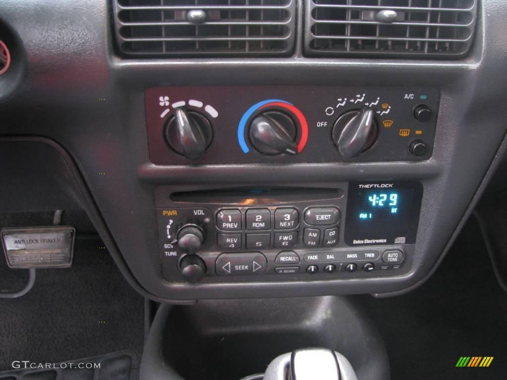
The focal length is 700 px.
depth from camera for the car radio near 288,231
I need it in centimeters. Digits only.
51.8
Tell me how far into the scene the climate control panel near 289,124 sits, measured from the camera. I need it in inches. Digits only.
19.1
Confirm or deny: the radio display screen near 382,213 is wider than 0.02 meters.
Yes.
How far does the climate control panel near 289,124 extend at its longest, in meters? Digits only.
0.200
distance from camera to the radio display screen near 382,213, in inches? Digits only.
20.9
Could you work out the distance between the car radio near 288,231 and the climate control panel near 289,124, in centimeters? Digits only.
8.3
